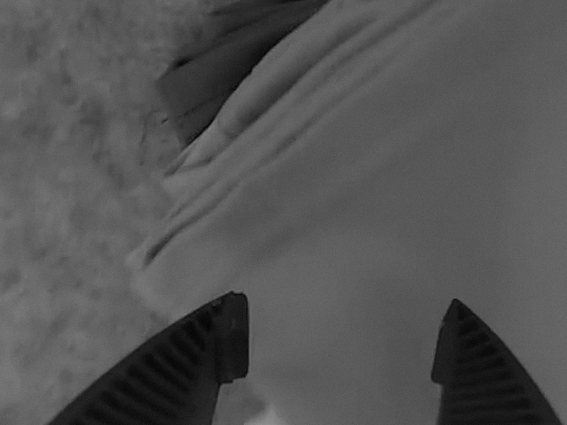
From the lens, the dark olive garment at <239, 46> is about 158 mm away.
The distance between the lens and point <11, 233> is 180 mm.
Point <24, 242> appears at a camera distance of 180 mm.
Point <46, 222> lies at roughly 178 mm from the camera.
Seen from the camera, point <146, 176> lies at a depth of 173 mm.
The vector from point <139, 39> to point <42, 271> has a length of 81 mm.
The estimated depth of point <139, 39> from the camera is 162 mm.
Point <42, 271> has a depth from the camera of 183 mm.
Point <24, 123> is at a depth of 170 mm.
